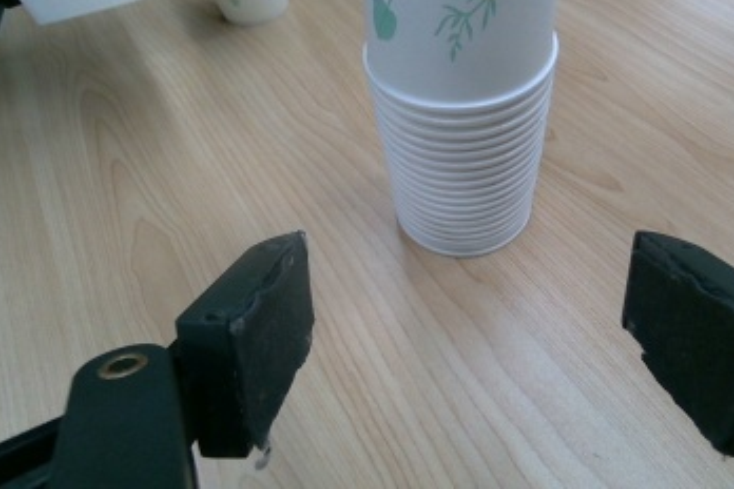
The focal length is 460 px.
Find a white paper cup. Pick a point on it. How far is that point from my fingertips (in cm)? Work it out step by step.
Where the fingertips would meet: pixel (467, 262), depth: about 11.2 cm
White paper cup: pixel (247, 11), depth: about 35.2 cm
Ahead = object depth - fingertip depth = 35.2 - 11.2 = 24.0 cm
Right of the fingertips: about -15.1 cm
Down from the fingertips: about -18.0 cm
Total distance = sqrt(ahead^2 + right^2 + down^2) = sqrt(24.0^2 + (-15.1)^2 + (-18.0)^2) = 33.6 cm
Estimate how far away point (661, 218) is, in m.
0.234
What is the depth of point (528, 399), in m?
0.189
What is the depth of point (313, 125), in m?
0.291
